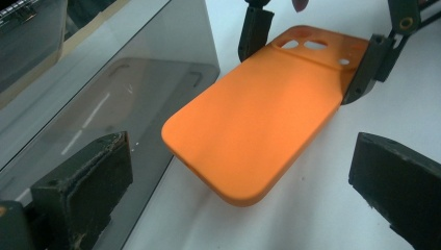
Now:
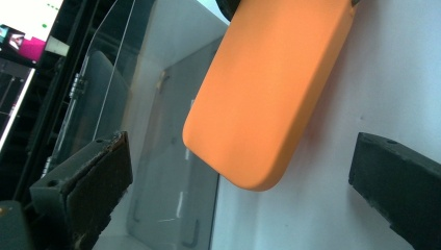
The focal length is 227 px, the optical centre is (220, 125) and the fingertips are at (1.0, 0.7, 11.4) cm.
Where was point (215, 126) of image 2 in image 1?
[209, 134]
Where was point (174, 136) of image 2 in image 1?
[111, 125]
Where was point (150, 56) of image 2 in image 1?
[116, 28]
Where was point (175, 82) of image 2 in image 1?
[134, 74]
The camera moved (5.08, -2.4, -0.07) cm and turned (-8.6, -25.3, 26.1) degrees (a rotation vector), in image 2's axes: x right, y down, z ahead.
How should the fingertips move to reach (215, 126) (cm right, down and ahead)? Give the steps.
Same point in image 1: (209, 134)
Lens distortion: small
With the camera's turn undone = (209, 134) rotated by (8.6, 25.3, -26.1) degrees = (308, 80)
Shift in x = 308 - 215 = 93 px
Pixels from centre = 308 - 220 = 88 px
Depth = (focal length * move right - pixels from centre * move ahead) / shift = (227 * 5.08 - 88 * (-0.07)) / 93 = (1153.16 - (-6.16)) / 93 = 1159.32 / 93 = 12.5 cm
Right of the camera = (x - centre x) * depth / focal length = (215 - 220) * 12.5 / 227 = -0.3 cm
Down from the camera = (y - centre y) * depth / focal length = (126 - 125) * 12.5 / 227 = 0.1 cm
From the fingertips = (right, down, depth) - fingertips = (-0.3, 0.1, 12.5) - (1.0, 0.7, 11.4) = (-1.3, -0.6, 1.1) cm
Would closing now pinch that exact spot? maybe
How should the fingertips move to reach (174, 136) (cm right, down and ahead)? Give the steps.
Same point in image 1: (111, 125)
Lens distortion: small
With the camera's turn undone = (111, 125) rotated by (8.6, 25.3, -26.1) degrees = (218, 115)
Shift in x = 218 - 174 = 44 px
Pixels from centre = 218 - 220 = -2 px
Depth = (focal length * move right - pixels from centre * move ahead) / shift = (227 * 5.08 - (-2) * (-0.07)) / 44 = (1153.16 - 0.14) / 44 = 1153.02 / 44 = 26.2 cm
Right of the camera = (x - centre x) * depth / focal length = (174 - 220) * 26.2 / 227 = -5.3 cm
Down from the camera = (y - centre y) * depth / focal length = (136 - 125) * 26.2 / 227 = 1.3 cm
From the fingertips = (right, down, depth) - fingertips = (-5.3, 1.3, 26.2) - (1.0, 0.7, 11.4) = (-6.3, 0.6, 14.8) cm
Would closing now pinch that exact spot? no
